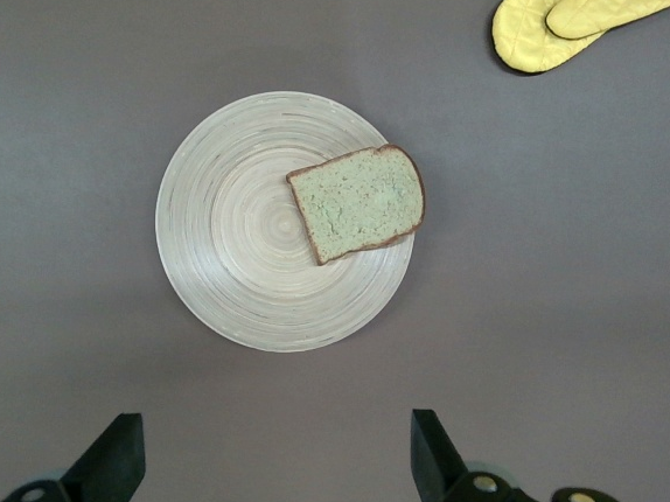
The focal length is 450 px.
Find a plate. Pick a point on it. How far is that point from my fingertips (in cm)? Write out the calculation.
Where the fingertips would meet: pixel (279, 420), depth: about 16.4 cm
Plate: pixel (236, 267), depth: about 55.6 cm
Forward = object depth - fingertip depth = 55.6 - 16.4 = 39.2 cm
Right of the fingertips: about -7.8 cm
Down from the fingertips: about -3.9 cm
Distance = sqrt(forward^2 + right^2 + down^2) = sqrt(39.2^2 + (-7.8)^2 + (-3.9)^2) = 40.2 cm
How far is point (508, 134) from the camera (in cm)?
54.1
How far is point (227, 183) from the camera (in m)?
0.543
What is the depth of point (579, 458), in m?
0.584
